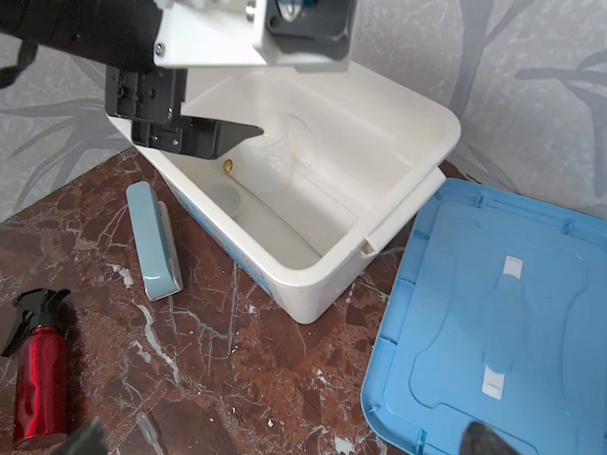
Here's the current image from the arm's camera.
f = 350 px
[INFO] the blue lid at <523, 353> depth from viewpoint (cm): 39.8
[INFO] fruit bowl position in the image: not in the image
